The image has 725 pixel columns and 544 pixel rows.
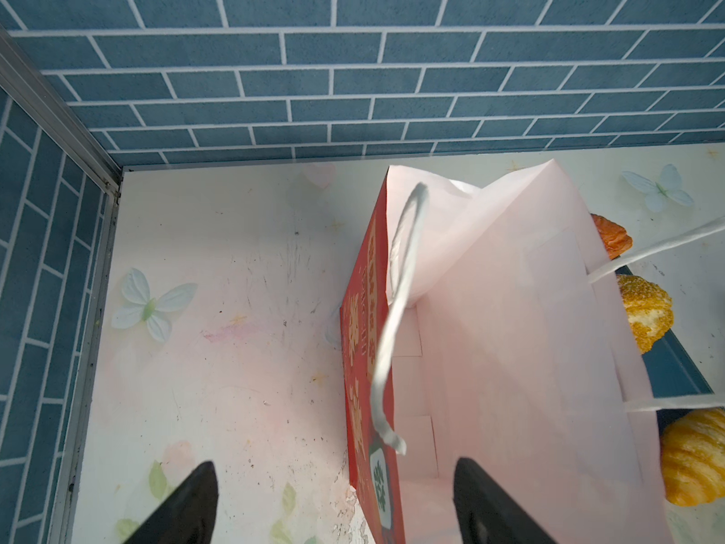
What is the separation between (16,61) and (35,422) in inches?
15.76

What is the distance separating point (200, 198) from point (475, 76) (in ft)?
1.44

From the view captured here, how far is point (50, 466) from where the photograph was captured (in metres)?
0.34

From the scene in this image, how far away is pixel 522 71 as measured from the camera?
0.47 meters

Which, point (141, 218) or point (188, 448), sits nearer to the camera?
point (188, 448)

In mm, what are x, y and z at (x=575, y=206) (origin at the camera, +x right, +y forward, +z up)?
(120, 191, 34)

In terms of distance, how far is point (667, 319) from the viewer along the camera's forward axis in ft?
1.36

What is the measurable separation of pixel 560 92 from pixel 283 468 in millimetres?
632

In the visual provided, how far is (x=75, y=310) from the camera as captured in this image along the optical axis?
0.41m

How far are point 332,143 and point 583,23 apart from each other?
1.118 feet

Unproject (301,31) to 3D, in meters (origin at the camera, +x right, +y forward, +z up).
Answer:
(-0.074, 0.370, 0.258)

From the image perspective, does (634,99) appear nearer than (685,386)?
No

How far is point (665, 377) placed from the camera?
1.507 feet

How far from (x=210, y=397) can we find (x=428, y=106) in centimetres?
49.4

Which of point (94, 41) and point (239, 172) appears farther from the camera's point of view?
point (239, 172)

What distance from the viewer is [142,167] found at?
48.7cm

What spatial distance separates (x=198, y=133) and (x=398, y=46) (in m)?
0.31

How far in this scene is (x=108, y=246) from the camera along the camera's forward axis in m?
0.44

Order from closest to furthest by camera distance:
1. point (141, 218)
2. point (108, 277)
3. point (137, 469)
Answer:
point (137, 469) → point (108, 277) → point (141, 218)

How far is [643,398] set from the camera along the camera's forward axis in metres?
0.16

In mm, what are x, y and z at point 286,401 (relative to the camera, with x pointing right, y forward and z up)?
(-100, 377, -158)

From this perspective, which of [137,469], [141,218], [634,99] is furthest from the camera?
[634,99]

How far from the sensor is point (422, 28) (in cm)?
39.1
